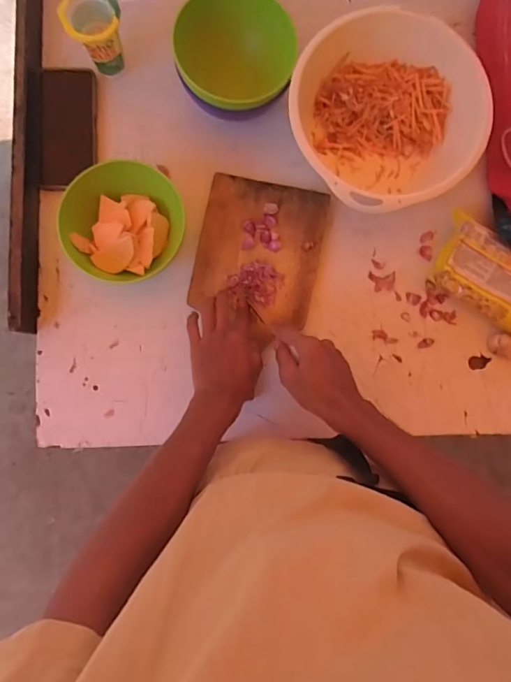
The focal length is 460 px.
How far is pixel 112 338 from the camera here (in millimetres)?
625

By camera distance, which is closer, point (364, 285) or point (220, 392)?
point (220, 392)

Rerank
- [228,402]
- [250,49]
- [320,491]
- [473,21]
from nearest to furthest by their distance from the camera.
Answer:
1. [320,491]
2. [228,402]
3. [250,49]
4. [473,21]

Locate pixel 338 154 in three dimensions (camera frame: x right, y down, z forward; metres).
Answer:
(0.116, -0.261, 0.650)

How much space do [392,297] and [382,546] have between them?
40.3 cm

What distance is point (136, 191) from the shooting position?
0.584 meters

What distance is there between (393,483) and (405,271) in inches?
12.67

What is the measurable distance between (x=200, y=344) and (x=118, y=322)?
5.49 inches

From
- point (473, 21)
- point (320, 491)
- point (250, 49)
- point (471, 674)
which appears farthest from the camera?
point (473, 21)

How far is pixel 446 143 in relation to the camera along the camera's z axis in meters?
0.622

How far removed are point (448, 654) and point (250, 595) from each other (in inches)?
4.17

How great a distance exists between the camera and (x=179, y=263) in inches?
24.67

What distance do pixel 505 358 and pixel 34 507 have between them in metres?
1.293

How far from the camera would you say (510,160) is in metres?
0.612

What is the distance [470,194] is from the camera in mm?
651

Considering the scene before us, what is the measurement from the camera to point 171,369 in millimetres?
630

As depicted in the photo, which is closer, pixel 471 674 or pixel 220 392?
pixel 471 674

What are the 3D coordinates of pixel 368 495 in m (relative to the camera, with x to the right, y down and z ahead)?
(0.093, 0.128, 0.384)

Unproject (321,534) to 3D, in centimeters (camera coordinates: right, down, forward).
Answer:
(4.4, 13.1, 31.2)

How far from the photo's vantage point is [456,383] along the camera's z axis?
0.633 metres

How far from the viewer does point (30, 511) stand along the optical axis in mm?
1336

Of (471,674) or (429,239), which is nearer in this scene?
(471,674)

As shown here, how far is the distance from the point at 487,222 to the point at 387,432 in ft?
1.121
